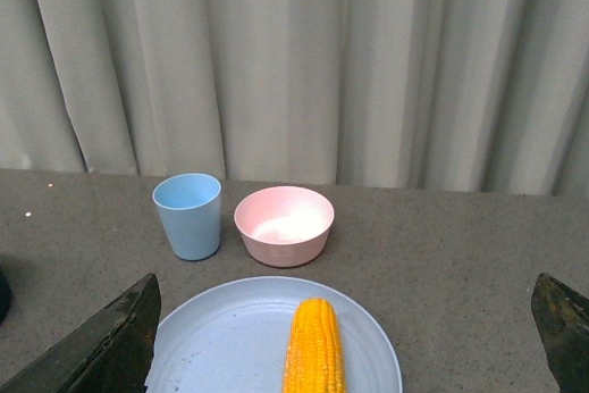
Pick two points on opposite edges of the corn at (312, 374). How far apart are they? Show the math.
Actual size ≈ 4.8 cm
Opposite edges: (284, 374), (344, 374)
Size in pixels = 344 − 284 = 60 px
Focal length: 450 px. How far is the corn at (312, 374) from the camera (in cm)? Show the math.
Depth = focal length × actual size / size in pixels = 450 × 4.8 / 60 = 36.0 cm
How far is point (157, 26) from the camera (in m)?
0.57
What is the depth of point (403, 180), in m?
0.69
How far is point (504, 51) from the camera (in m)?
0.57
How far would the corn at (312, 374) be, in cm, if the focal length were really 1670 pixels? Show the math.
Depth = focal length × actual size / size in pixels = 1670 × 4.8 / 60 = 133.6 cm
